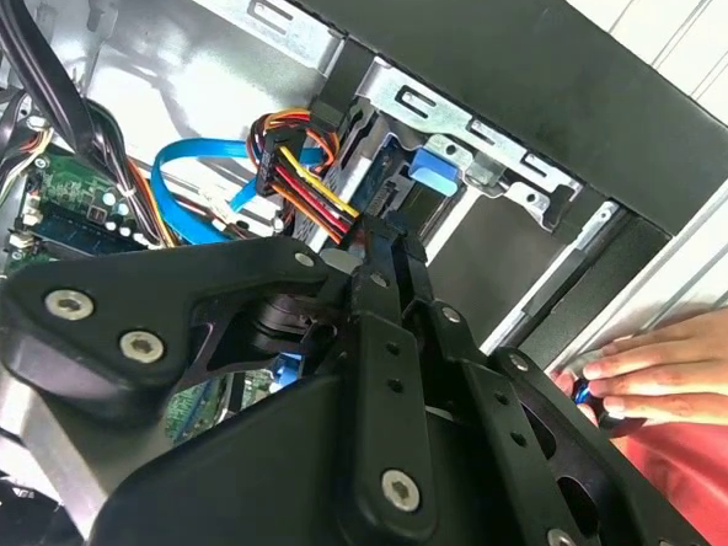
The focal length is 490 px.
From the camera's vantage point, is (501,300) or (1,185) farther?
(1,185)

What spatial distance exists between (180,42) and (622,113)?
0.797ft

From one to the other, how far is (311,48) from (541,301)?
122 millimetres

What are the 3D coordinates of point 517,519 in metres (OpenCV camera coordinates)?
(0.021, 0.034, 0.067)

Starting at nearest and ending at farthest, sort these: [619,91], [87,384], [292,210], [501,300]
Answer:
[87,384] < [619,91] < [501,300] < [292,210]

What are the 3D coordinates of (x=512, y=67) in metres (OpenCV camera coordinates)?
(0.042, -0.058, 0.138)

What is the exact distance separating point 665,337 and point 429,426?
0.400m

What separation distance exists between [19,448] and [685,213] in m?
0.193

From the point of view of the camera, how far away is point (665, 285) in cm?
40.9

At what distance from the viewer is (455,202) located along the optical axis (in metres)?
0.181

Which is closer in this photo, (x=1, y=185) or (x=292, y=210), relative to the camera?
(x=292, y=210)

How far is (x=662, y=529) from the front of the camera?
8.2 cm

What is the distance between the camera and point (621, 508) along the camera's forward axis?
85 mm

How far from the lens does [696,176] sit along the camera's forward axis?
160mm

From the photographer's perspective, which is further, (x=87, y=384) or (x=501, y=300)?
(x=501, y=300)

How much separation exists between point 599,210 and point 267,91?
21.1cm

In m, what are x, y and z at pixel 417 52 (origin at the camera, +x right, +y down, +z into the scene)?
(0.015, -0.060, 0.134)

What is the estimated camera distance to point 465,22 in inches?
5.16

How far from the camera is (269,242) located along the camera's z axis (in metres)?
0.107

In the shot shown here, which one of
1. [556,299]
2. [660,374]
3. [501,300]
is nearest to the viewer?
[556,299]

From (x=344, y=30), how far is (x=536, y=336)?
129 millimetres

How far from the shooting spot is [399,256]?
0.146m

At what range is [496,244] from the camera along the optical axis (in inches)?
9.96
